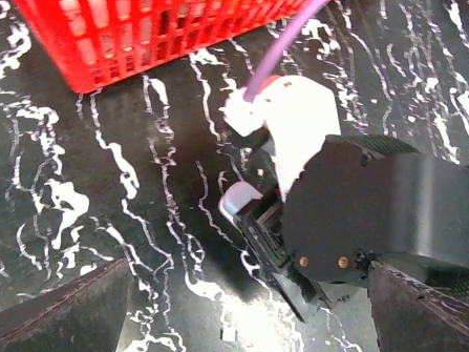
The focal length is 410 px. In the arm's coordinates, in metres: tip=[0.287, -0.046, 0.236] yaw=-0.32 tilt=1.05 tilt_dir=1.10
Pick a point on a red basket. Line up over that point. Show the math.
Red basket: pixel (110, 19)
Where the gripper would land: (184, 277)
Gap right in the picture ≈ -0.065 m
Gap up in the picture ≈ 0.157 m
Picture right, in the arm's axes = (cos(yaw), sin(yaw)) = (cos(-0.32), sin(-0.32)) = (0.949, -0.315)
Picture up, in the arm's axes = (-sin(yaw), cos(yaw)) = (0.315, 0.949)
Move = gap right × picture right + gap up × picture up = -0.065 × (0.949, -0.315) + 0.157 × (0.315, 0.949) = (-0.012, 0.169) m
Goal = tip + move = (0.287, -0.046) + (-0.012, 0.169) = (0.275, 0.123) m
Distance to move = √((-0.012)² + 0.169²) = 0.169 m
Lined up to begin with (within 0.02 m)? 0.169 ≥ 0.02, so no
